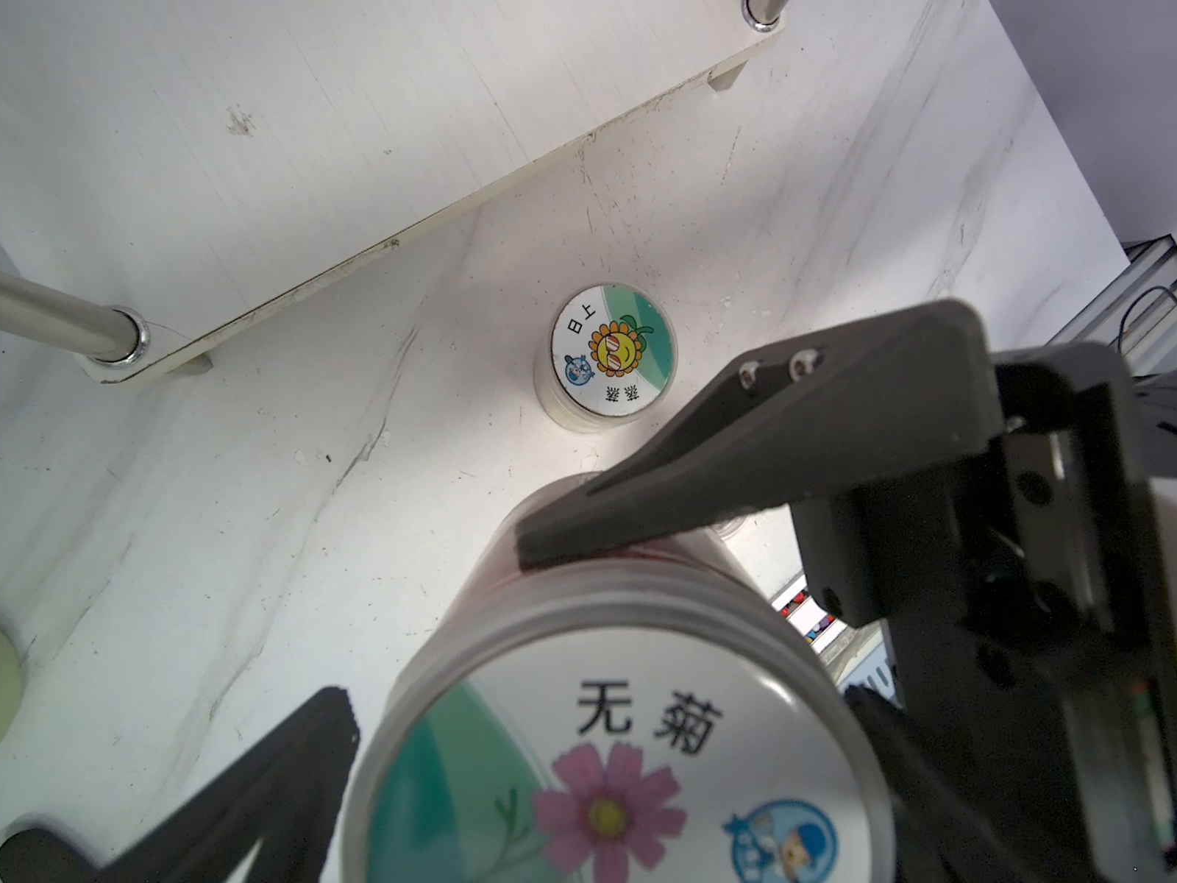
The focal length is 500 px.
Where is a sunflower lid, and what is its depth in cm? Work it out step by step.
Location: (611, 335)
Edges: (613, 284), (613, 416)
Size in pixels = 416 - 284 = 132 px
True size ≈ 7.6 cm
Distance = focal length · true size / size in pixels = 500 · 7.6 / 132 = 28.8 cm
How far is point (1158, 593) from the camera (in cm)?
8.0
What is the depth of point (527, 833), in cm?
6.9
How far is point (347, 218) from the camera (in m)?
0.293
